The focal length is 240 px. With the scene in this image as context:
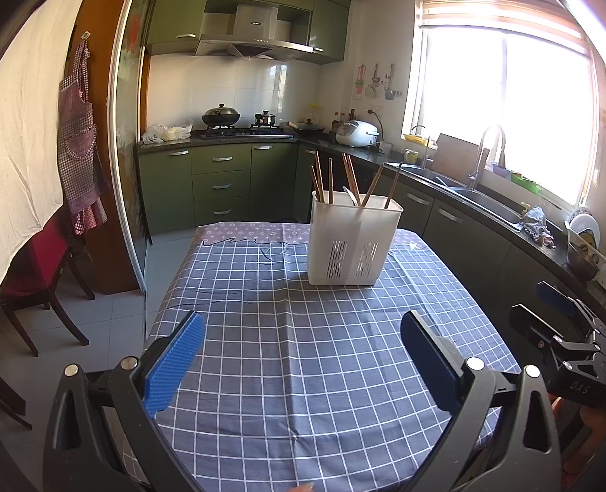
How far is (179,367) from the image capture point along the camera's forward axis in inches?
3.13

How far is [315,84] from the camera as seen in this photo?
2129 mm

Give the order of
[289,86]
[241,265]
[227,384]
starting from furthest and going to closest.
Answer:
[289,86] → [241,265] → [227,384]

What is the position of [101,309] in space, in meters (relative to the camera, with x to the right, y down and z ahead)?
(-1.245, 0.388, 1.037)

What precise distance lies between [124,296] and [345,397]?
1515 millimetres

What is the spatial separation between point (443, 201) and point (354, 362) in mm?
858

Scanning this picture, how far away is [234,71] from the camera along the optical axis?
1710 millimetres

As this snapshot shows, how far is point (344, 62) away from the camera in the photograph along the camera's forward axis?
1764mm

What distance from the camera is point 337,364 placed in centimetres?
28.8

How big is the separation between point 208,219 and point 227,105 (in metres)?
1.084

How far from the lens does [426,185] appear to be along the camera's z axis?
3.066 ft

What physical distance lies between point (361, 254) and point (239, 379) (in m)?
0.271

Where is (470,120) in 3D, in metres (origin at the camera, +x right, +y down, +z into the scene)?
(1.106, -0.834, 1.126)

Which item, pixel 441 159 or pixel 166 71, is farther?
pixel 166 71

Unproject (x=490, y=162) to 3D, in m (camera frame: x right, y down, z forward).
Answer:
(1.133, -0.508, 1.047)

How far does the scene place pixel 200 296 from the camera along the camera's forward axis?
0.369 metres

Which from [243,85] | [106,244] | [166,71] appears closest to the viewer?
[106,244]

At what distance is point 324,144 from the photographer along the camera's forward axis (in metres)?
1.650

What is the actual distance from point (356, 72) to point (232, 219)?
177.4 cm

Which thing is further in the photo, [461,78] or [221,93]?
[221,93]

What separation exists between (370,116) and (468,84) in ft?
3.028

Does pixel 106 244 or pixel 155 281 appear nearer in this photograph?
pixel 106 244

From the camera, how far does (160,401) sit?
0.200 ft
